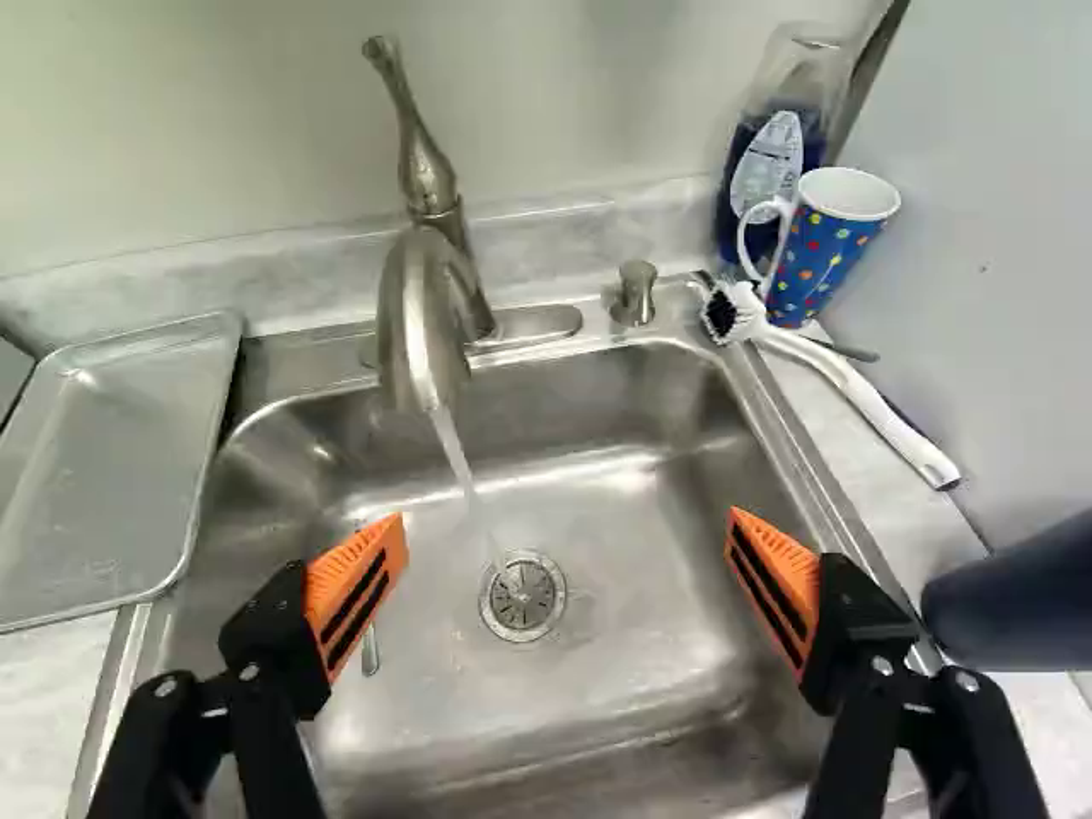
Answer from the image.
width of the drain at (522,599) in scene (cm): 10.7
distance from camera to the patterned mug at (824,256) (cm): 38.5
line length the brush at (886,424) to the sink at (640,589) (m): 0.327
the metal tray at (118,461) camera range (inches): 15.4
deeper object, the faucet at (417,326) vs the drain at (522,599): drain
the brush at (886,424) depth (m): 0.381
